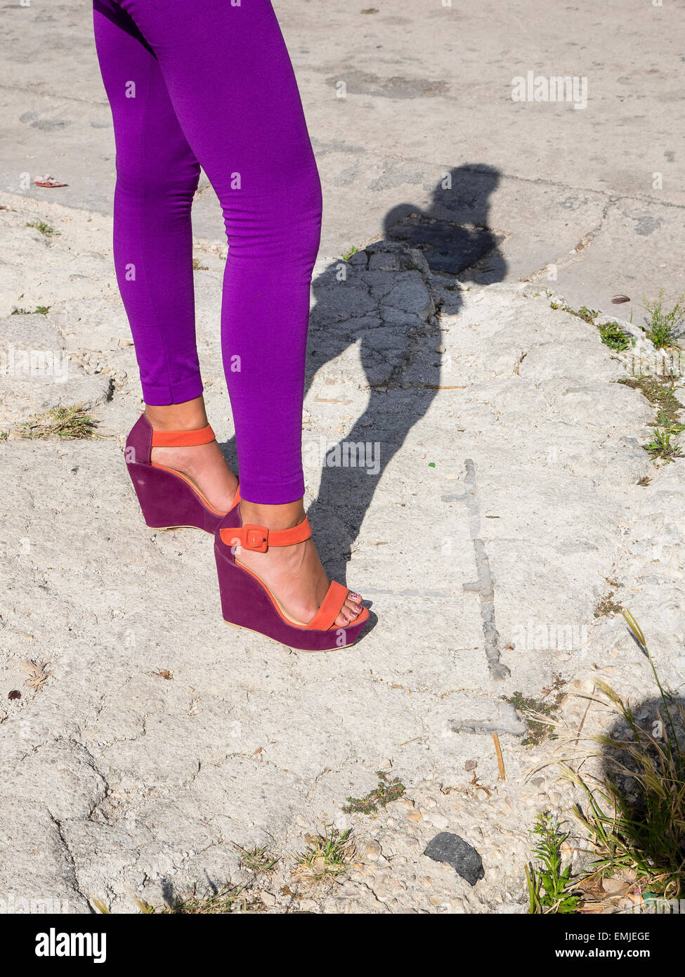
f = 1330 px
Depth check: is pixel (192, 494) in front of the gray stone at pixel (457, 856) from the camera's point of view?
no
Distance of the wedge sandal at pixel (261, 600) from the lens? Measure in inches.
69.1 inches
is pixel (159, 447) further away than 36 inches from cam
yes
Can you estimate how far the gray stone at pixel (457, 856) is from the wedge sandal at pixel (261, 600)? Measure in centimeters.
42.1 centimeters
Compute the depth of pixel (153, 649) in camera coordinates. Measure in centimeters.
178.7 centimeters
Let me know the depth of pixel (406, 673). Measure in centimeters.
176.9 centimeters
